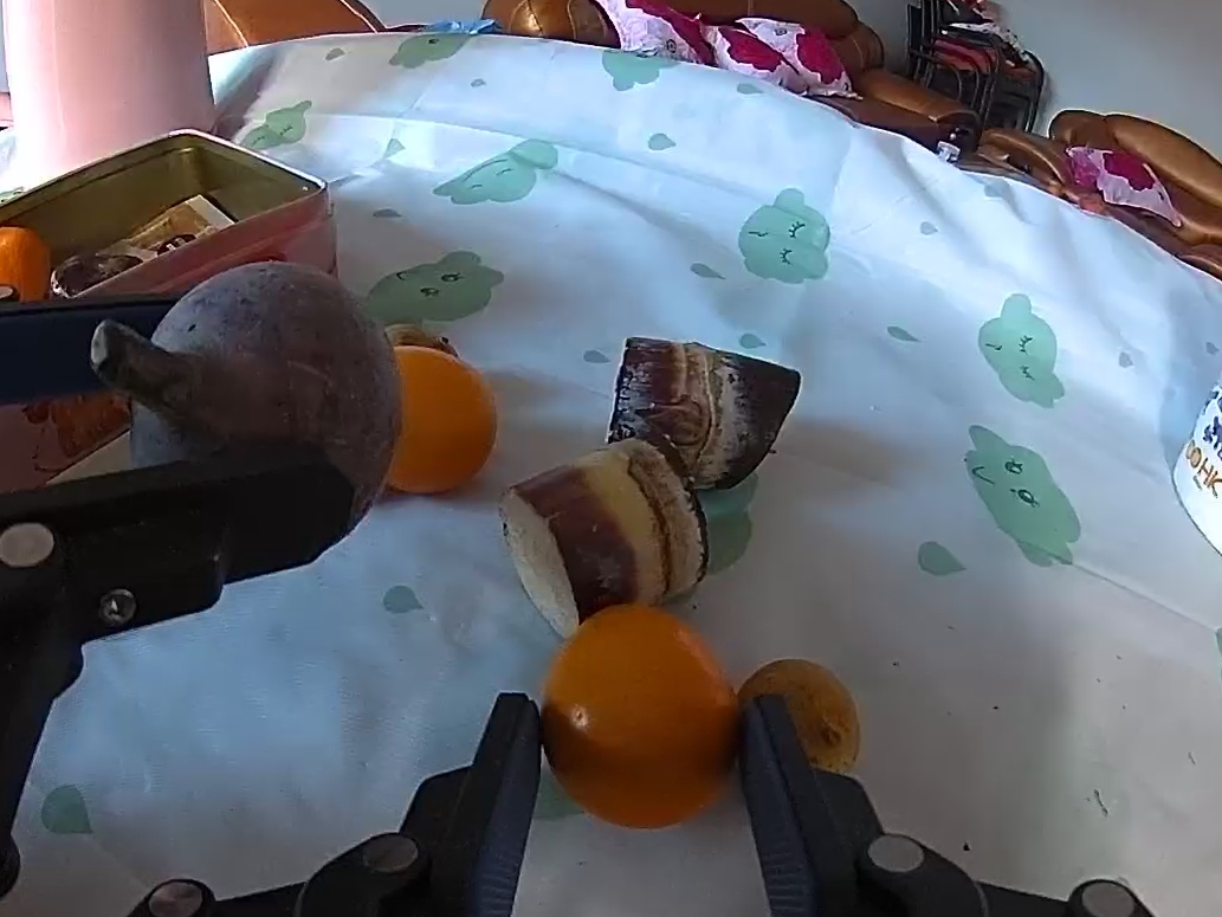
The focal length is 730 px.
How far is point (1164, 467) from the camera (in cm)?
25.7
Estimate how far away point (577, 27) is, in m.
2.027
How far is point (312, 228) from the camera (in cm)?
20.3
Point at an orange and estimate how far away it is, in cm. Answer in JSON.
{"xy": [635, 703], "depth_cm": 11.4}
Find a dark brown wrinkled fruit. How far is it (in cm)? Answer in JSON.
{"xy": [267, 350], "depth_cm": 9.2}
